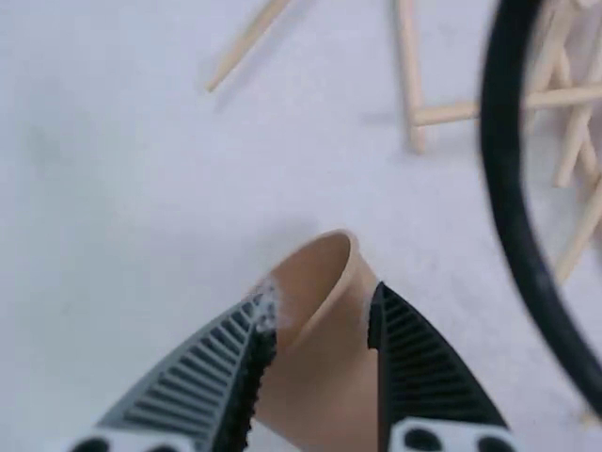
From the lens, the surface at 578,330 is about 0.17m away.
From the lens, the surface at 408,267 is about 0.17m away.
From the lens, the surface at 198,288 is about 0.19m away.
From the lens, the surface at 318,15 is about 0.14m away.
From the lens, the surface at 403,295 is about 0.18m away.
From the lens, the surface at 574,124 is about 0.14m away.
